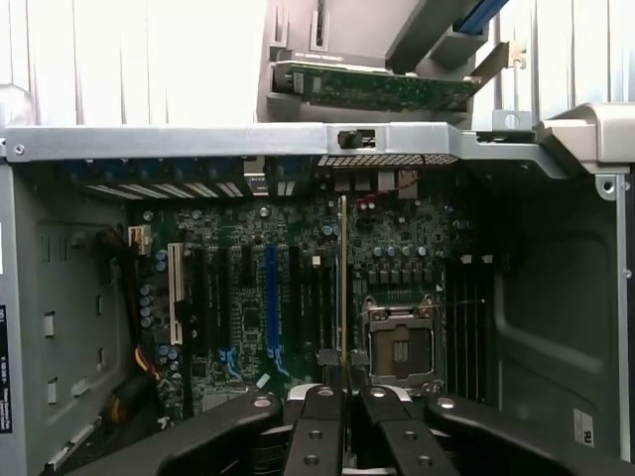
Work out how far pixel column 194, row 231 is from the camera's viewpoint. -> 13.5 inches.
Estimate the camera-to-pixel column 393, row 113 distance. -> 14.4 inches.
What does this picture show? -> It shows the inside of an open desktop computer case, seen from above, with a black gripper reaching in at the bottom of the view.
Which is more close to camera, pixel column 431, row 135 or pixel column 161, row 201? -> Pixel column 431, row 135.
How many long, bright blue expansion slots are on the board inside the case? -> One.
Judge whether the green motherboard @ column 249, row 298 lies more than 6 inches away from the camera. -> Yes.
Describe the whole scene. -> An open grey metal computer case holds a green circuit board with expansion slots, memory slots and a silver processor socket. A black gripper reaches in from the bottom and is holding a thin card upright, seen edge-on, over the board. Beyond the top edge of the case, another green circuit card with a metal bracket rests on a grey part, with a pale ridged surface behind it.
